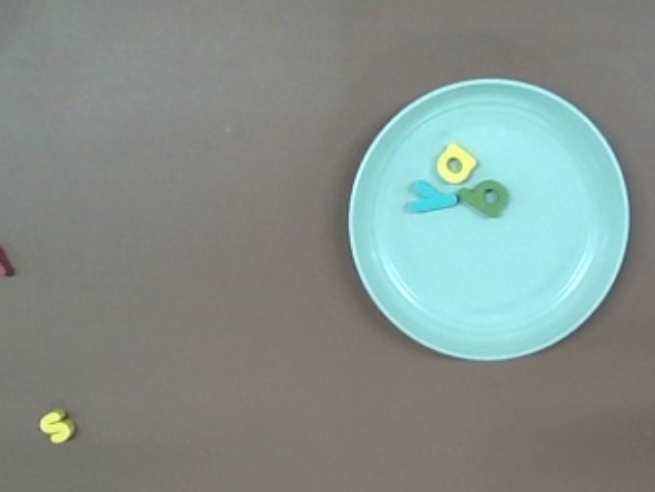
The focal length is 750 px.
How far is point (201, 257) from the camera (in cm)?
56.2
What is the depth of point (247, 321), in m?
0.573
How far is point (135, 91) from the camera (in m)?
0.535
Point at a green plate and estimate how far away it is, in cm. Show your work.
Location: (478, 286)
Edge pixels: (390, 319), (588, 120)
Size in the image = sqrt((588 - 390)^2 + (319 - 120)^2) = 281 px
Real size: about 19.8 cm
Depth = focal length * real size / size in the image = 750 * 19.8 / 281 = 52.8 cm
